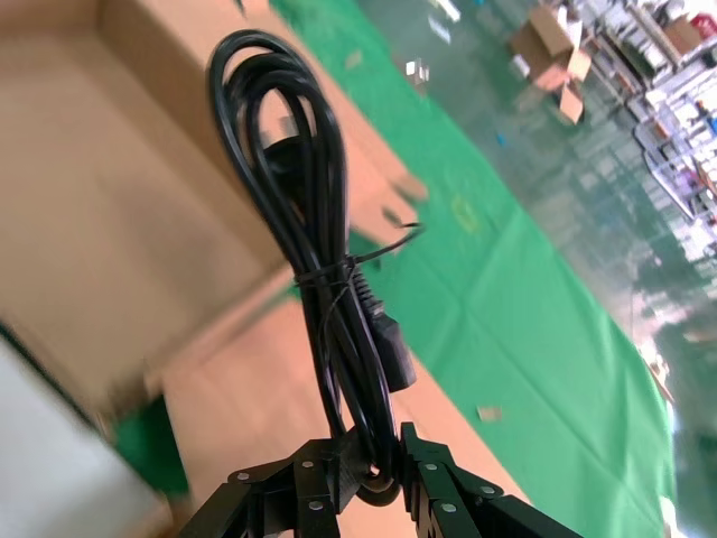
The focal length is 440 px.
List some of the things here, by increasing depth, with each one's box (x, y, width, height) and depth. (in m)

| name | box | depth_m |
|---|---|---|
| open cardboard box | [0, 0, 426, 425] | 0.271 |
| small cardboard box | [509, 6, 83, 86] | 3.623 |
| small cardboard box | [664, 16, 40, 39] | 5.511 |

